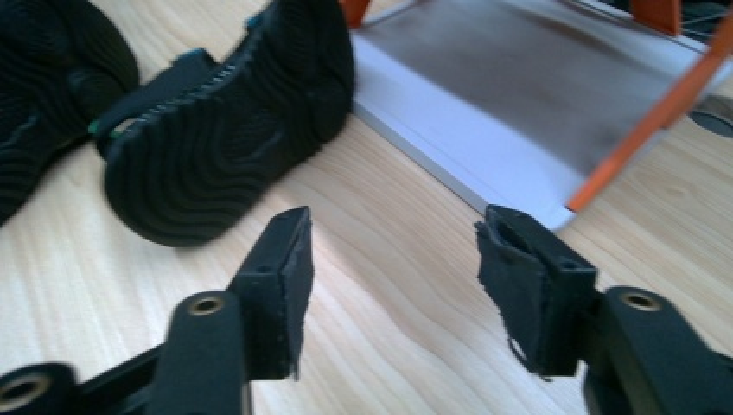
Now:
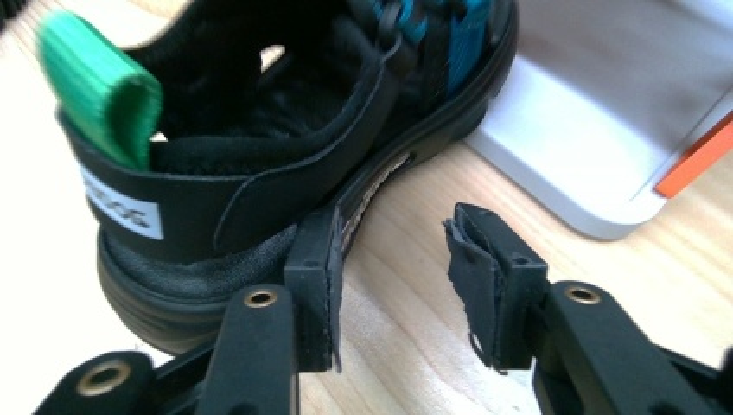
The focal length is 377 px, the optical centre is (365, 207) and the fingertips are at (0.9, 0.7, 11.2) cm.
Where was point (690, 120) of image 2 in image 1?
[606, 149]
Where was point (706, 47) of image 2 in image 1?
[633, 91]
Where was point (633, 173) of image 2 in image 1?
[551, 189]
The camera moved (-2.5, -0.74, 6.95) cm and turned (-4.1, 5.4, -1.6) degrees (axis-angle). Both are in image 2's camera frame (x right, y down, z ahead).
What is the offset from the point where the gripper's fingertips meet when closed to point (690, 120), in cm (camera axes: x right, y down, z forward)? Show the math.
Same point in image 1: (606, 149)
Lens distortion: small
With the camera's turn undone = (606, 149) rotated by (4.1, -5.4, 1.6) degrees = (563, 131)
Shift in x = 563 - 690 = -127 px
Pixels from centre = 563 - 365 = 198 px
Depth = (focal length * move right - pixels from centre * move ahead) / shift = (377 * (-2.5) - 198 * 6.95) / (-127) = (-942.5 - 1376.1) / (-127) = -2318.6 / (-127) = 18.3 cm
Right of the camera = (x - centre x) * depth / focal length = (690 - 365) * 18.3 / 377 = 15.8 cm
Down from the camera = (y - centre y) * depth / focal length = (120 - 207) * 18.3 / 377 = -4.2 cm
From the fingertips = (right, down, depth) - fingertips = (15.8, -4.2, 18.3) - (0.9, 0.7, 11.2) = (14.9, -4.9, 7.1) cm
Between the fingers? no
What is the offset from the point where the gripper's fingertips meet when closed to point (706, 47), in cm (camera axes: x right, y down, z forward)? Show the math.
Same point in image 1: (633, 91)
Lens distortion: small
With the camera's turn undone = (633, 91) rotated by (4.1, -5.4, 1.6) degrees = (591, 76)
Shift in x = 591 - 706 = -115 px
Pixels from centre = 591 - 365 = 226 px
Depth = (focal length * move right - pixels from centre * move ahead) / shift = (377 * (-2.5) - 226 * 6.95) / (-115) = (-942.5 - 1570.7) / (-115) = -2513.2 / (-115) = 21.9 cm
Right of the camera = (x - centre x) * depth / focal length = (706 - 365) * 21.9 / 377 = 19.8 cm
Down from the camera = (y - centre y) * depth / focal length = (47 - 207) * 21.9 / 377 = -9.3 cm
From the fingertips = (right, down, depth) - fingertips = (19.8, -9.3, 21.9) - (0.9, 0.7, 11.2) = (18.9, -10.0, 10.7) cm
Between the fingers? no
